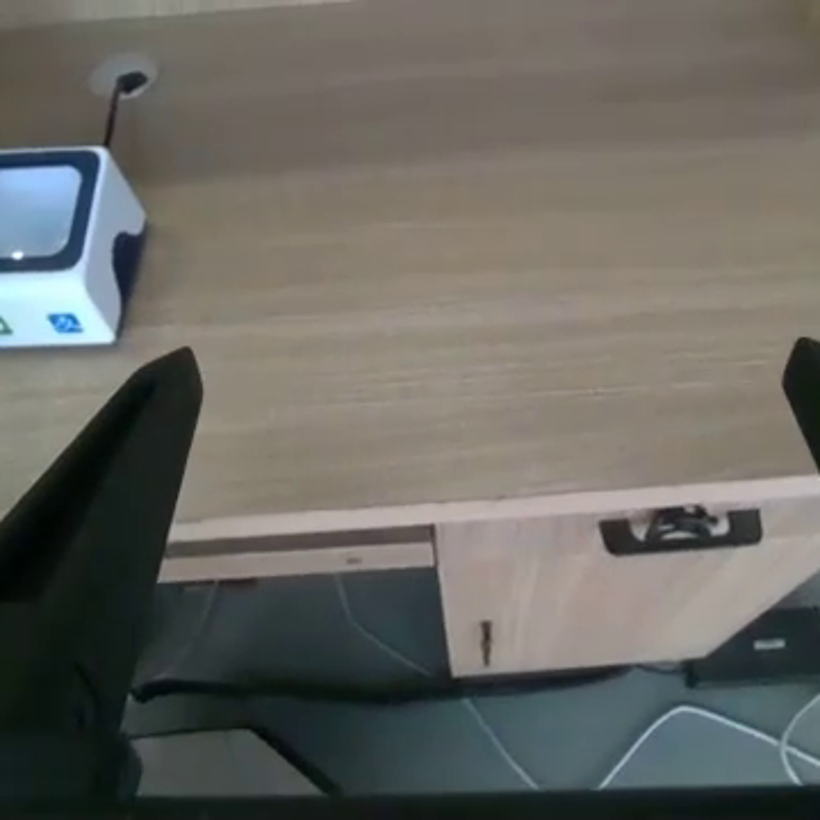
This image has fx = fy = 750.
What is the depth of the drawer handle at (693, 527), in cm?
50.3
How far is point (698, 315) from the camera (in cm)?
48.5
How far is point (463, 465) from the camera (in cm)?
43.5
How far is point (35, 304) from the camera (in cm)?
44.8
